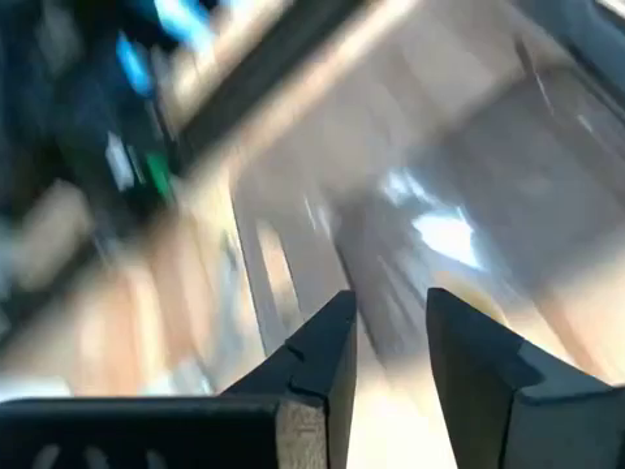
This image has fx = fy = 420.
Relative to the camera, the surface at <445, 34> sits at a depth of 10.7 in.
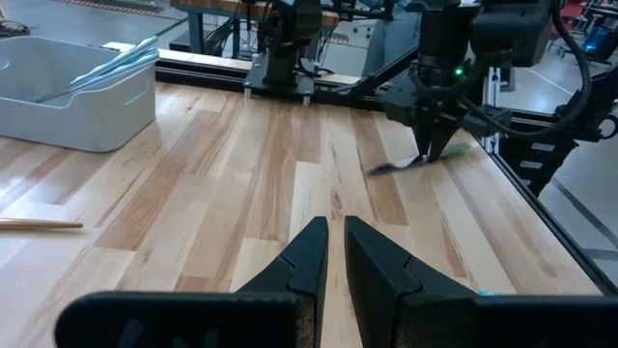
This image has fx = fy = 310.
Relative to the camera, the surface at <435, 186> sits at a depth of 16.5 in.
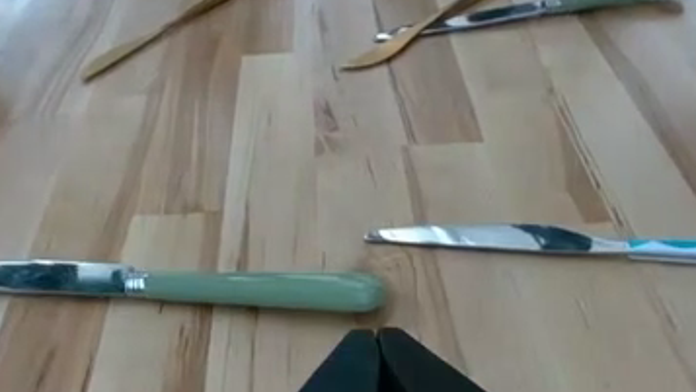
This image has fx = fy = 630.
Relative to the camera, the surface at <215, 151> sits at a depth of 13.1 in.
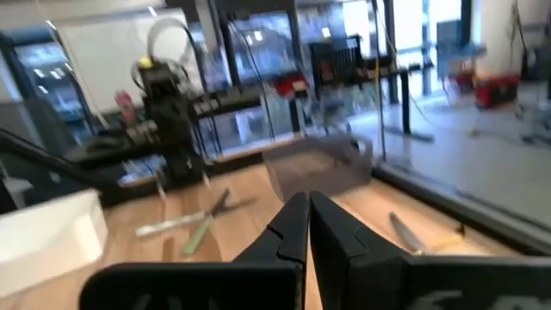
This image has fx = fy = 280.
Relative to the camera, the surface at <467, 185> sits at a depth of 82.2 in.
